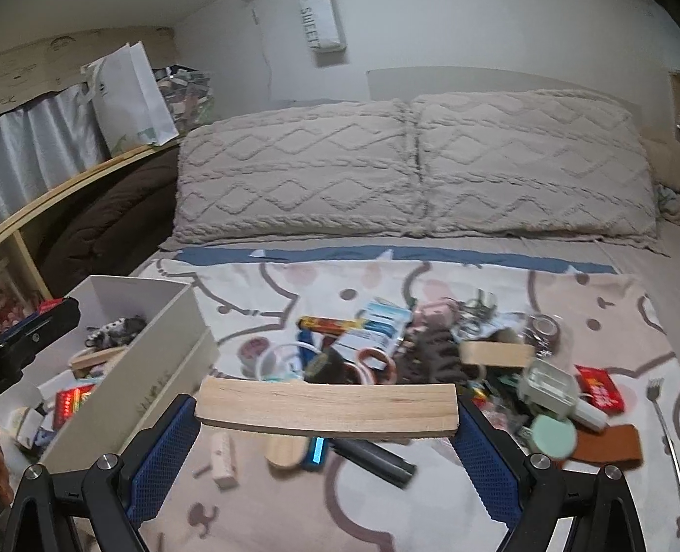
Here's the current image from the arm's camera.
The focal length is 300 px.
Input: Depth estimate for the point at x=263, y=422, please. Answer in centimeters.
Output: 9
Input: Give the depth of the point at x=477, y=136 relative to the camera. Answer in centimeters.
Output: 60
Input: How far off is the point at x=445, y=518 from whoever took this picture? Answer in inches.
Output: 7
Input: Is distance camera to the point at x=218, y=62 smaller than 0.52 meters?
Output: no
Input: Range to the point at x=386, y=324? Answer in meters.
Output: 0.34
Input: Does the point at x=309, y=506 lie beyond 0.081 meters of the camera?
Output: yes
